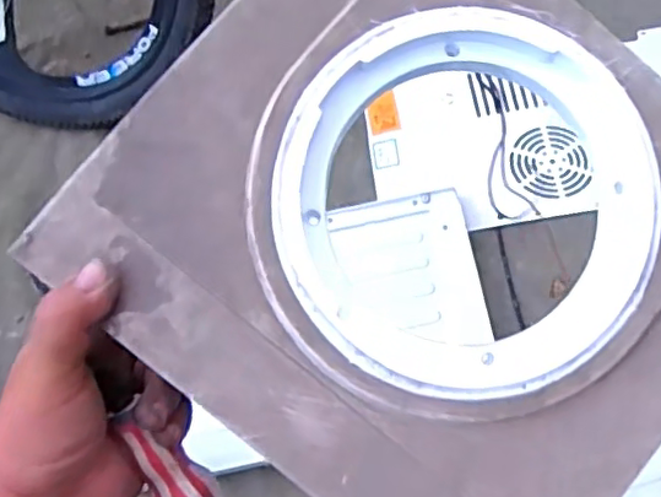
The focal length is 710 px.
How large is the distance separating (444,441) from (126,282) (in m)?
0.164

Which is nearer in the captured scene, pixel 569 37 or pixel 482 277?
pixel 569 37

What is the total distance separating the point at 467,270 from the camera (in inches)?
34.35

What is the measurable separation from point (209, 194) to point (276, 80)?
0.207ft

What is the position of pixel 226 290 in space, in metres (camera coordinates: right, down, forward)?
(-0.046, 0.019, 0.342)

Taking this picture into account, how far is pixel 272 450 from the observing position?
34.1cm

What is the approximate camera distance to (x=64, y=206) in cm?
34.8

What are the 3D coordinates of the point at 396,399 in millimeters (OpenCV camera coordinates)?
(32, 70, 326)

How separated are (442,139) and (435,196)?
9.9cm

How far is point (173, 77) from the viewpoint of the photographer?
0.349m

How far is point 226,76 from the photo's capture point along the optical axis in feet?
1.141

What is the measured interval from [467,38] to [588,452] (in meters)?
0.209

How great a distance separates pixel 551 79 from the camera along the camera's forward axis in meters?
0.338

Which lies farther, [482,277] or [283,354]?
[482,277]

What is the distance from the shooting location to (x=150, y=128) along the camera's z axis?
1.141 ft

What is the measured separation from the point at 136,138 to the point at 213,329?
0.096 metres

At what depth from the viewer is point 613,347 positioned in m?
0.322

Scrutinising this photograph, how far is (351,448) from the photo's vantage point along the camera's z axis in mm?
335

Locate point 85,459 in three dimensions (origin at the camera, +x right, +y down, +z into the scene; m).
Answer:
(-0.112, 0.099, 0.355)

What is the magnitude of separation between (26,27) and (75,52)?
10.0 cm
